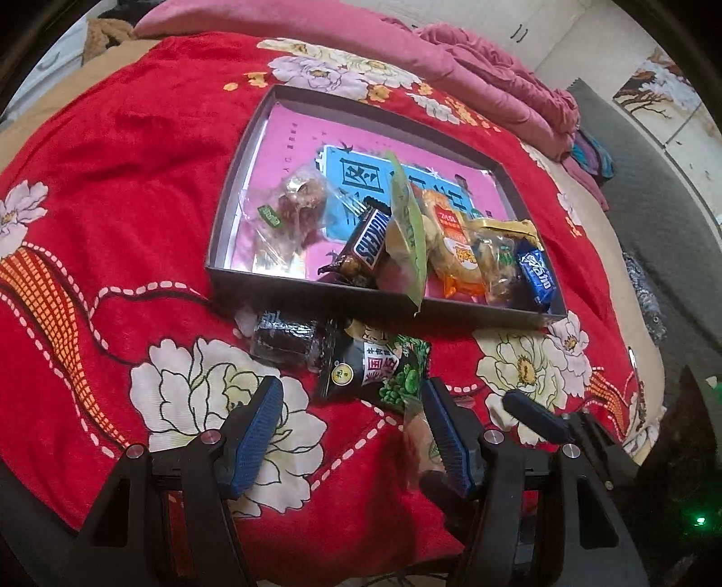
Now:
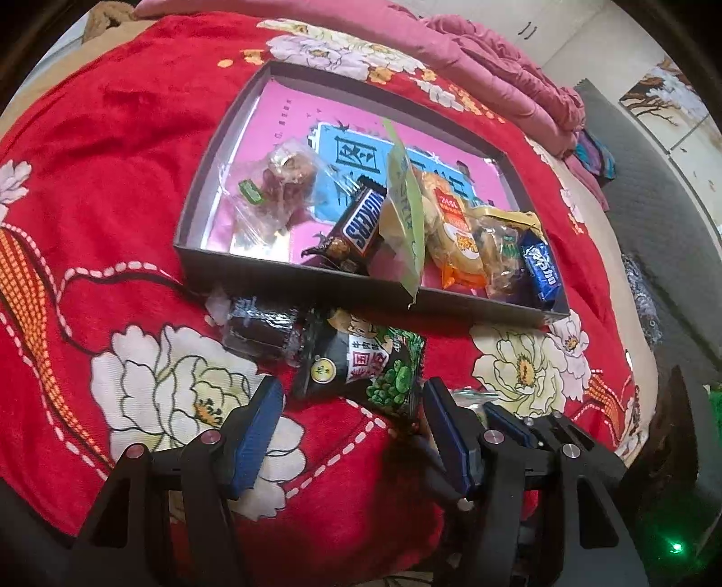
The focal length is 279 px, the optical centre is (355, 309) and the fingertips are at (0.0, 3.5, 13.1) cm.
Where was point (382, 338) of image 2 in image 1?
[393, 345]
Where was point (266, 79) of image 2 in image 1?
[272, 103]
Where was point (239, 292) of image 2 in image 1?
[264, 307]
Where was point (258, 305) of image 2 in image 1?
[282, 318]
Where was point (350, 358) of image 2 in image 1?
[365, 363]
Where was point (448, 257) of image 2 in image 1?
[448, 269]
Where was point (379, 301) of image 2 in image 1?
[388, 311]
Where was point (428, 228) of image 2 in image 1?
[429, 244]
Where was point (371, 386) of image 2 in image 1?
[383, 387]
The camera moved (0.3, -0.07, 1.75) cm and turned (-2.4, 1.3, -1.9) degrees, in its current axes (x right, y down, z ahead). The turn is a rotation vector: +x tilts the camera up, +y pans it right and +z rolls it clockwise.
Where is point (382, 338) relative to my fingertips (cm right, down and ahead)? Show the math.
Same point in image 1: (393, 345)
Lens distortion: small
Without the rotation = (393, 345) rotated by (2.4, -1.3, 1.9) degrees = (385, 334)
Shift in y = 334 - 338 = -4 px, too small to triangulate
Depth: about 13.5 cm
Right of the camera = (x - centre x) * depth / focal length = (382 - 355) * 13.5 / 279 = 1.3 cm
Down from the camera = (y - centre y) * depth / focal length = (338 - 309) * 13.5 / 279 = 1.4 cm
From the fingertips = (right, down, depth) - fingertips = (1.3, 1.4, 13.5) - (0.0, 3.5, 13.1) = (1.3, -2.1, 0.4) cm
Would closing now pinch that exact spot? no
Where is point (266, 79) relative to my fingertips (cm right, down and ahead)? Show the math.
Same point in image 1: (272, 103)
Lens distortion: too large to triangulate
Depth: about 18.1 cm
Right of the camera: about -8.2 cm
Down from the camera: about -21.1 cm
From the fingertips = (right, down, depth) - fingertips = (-8.2, -21.1, 18.1) - (0.0, 3.5, 13.1) = (-8.2, -24.6, 5.0) cm
Would closing now pinch that exact spot? no
